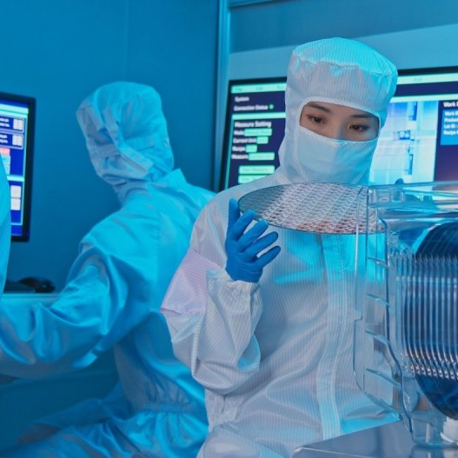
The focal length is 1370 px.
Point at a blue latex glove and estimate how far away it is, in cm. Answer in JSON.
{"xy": [247, 245], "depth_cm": 219.5}
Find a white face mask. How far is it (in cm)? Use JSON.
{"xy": [332, 158], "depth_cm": 246.4}
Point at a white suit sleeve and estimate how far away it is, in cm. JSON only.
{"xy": [213, 314], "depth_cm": 228.7}
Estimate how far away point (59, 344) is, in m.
3.241
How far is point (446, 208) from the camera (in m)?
1.724
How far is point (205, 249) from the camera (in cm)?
242.2
